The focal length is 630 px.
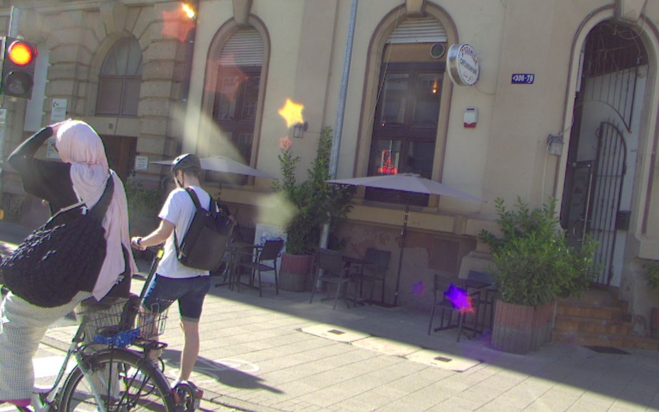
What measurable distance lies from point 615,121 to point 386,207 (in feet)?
14.0

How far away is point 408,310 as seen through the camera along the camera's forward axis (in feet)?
34.9

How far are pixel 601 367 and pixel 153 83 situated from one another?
10.9 meters

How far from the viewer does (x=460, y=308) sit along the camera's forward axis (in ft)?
28.3

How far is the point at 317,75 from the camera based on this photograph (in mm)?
12114

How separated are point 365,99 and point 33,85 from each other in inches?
216

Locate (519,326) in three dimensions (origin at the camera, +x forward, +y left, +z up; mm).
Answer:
(8030, -2442, -1485)

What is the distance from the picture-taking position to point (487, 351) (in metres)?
8.03

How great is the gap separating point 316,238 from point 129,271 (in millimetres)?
8085

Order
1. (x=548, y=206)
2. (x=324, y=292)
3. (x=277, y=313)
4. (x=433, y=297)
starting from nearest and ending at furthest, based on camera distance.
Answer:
1. (x=277, y=313)
2. (x=548, y=206)
3. (x=433, y=297)
4. (x=324, y=292)

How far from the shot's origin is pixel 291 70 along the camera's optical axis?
12.6m

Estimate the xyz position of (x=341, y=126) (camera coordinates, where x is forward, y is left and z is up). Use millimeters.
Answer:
(11279, -220, 1358)

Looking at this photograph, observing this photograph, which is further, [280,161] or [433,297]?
[280,161]

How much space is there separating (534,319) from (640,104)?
4512 millimetres

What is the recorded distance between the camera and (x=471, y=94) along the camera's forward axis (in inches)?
411

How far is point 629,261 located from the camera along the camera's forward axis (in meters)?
10.3

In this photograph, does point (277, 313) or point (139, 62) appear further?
point (139, 62)

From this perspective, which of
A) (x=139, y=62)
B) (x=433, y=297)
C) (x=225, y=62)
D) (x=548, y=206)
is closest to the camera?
(x=548, y=206)

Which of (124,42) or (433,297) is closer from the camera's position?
(433,297)

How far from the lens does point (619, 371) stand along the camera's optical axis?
7.94 metres

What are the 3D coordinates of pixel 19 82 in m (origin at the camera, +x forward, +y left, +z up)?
(8.47, 4.06, 1.55)

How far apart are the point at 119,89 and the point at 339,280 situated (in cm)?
886

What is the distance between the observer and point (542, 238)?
9.11 meters
